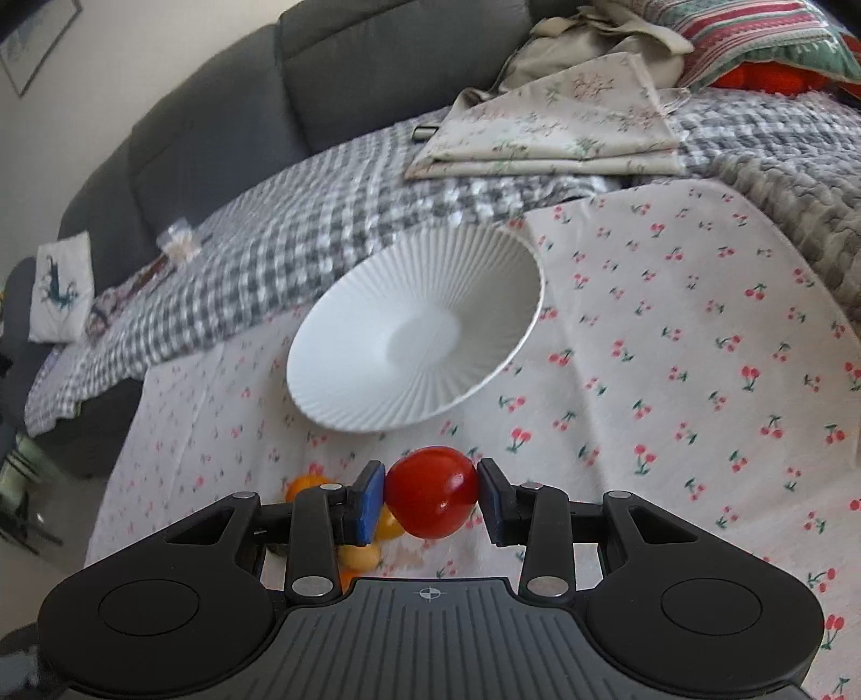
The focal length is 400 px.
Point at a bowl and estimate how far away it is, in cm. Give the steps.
Position in the image: (376, 398)
Edge pixels: (300, 411), (533, 246)
Size in pixels = √((533 − 300)² + (411 − 246)²) = 286 px
True size ≈ 21.0 cm
Depth = focal length × true size ÷ size in pixels = 400 × 21.0 ÷ 286 = 29.4 cm
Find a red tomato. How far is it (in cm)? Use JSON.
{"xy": [433, 498], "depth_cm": 12.4}
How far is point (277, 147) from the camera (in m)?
0.799
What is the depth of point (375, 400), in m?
0.281
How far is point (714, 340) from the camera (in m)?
0.214
